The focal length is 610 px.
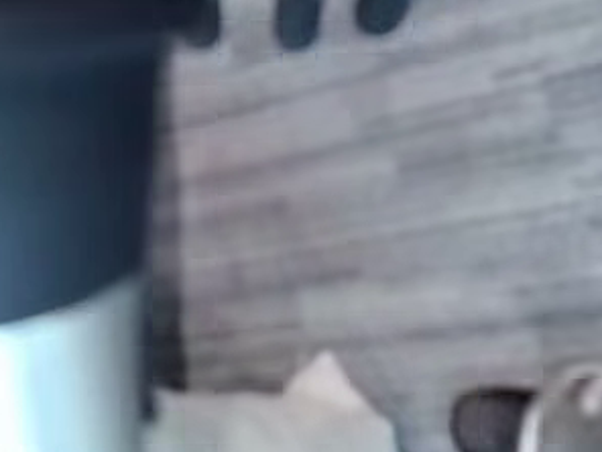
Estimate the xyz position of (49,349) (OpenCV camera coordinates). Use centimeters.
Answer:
(-3.9, 2.0, 9.4)

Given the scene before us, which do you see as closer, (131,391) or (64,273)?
(64,273)

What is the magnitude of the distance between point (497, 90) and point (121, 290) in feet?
1.678

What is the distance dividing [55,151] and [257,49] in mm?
597

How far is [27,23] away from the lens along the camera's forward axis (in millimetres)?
61

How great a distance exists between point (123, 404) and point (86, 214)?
41mm

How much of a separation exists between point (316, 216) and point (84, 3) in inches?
19.74

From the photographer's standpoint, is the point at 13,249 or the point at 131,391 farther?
the point at 131,391

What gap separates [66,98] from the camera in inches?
2.86

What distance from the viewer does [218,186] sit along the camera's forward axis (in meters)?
0.602

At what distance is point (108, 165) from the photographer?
0.084m

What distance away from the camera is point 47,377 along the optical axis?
9.6cm

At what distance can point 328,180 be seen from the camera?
0.570 meters

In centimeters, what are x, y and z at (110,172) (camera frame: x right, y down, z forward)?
(-2.7, -0.8, 8.5)

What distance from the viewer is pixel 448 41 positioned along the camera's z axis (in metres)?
0.581

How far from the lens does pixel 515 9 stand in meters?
0.571

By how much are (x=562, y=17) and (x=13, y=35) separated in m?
0.579

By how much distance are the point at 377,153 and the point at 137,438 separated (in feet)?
1.544

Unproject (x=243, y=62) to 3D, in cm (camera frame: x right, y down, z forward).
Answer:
(-6.2, -17.6, 64.4)

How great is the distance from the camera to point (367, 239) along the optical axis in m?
0.544
